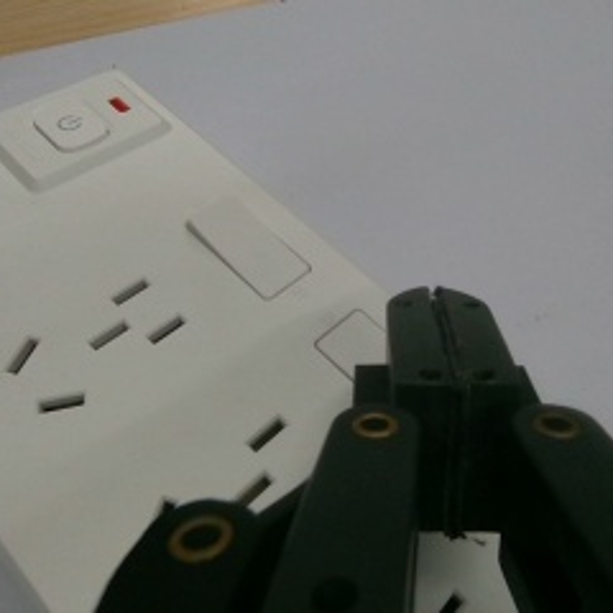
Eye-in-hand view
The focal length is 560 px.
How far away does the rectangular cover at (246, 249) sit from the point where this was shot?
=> 12.7cm
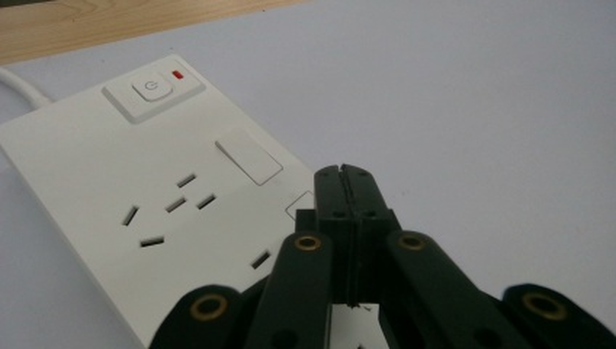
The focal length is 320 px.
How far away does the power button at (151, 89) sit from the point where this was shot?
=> 14.6cm
